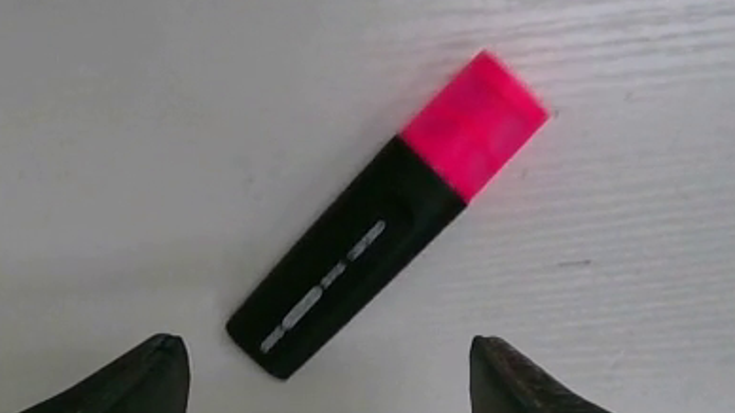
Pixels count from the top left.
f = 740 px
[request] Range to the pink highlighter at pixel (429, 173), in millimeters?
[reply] Depth: 194 millimeters.
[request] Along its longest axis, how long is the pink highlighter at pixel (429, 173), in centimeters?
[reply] Best guess, 10.3 centimeters.
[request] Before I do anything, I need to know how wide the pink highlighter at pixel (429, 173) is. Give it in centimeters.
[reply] That'd be about 2.5 centimeters.
